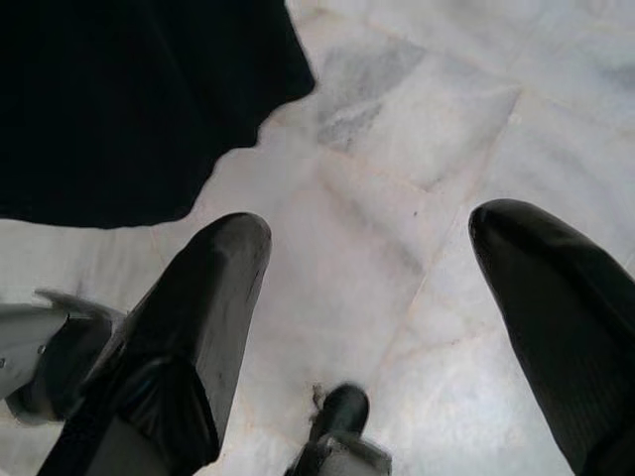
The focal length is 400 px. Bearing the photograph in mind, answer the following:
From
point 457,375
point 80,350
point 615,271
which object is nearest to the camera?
point 615,271

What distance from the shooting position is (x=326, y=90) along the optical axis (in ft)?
2.454

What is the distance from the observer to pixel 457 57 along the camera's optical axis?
74.2 centimetres

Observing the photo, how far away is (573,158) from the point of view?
0.681 metres

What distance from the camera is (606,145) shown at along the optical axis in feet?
2.236

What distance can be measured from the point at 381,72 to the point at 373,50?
5.3 cm

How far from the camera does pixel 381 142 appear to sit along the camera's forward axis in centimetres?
71.7

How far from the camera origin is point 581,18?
2.462 feet

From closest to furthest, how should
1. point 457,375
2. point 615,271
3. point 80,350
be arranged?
point 615,271 → point 80,350 → point 457,375

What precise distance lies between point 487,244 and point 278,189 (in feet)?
2.097

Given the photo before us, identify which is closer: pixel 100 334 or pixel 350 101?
pixel 100 334

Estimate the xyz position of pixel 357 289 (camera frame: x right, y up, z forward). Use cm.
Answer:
(6.5, -9.0, 66.8)

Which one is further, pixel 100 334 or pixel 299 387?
pixel 299 387

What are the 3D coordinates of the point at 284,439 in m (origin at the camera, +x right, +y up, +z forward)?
(-0.053, -0.316, 0.615)

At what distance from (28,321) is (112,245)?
46.3 centimetres

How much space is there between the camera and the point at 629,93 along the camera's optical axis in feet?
2.293

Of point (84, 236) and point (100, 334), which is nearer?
point (100, 334)

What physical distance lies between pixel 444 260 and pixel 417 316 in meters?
0.104

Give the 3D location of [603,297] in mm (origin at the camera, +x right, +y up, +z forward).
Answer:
(44, -10, 62)

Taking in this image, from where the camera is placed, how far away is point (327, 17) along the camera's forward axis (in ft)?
2.580

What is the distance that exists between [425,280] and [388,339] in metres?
0.114

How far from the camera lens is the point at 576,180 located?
67.3 centimetres

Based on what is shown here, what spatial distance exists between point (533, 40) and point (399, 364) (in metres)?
0.641
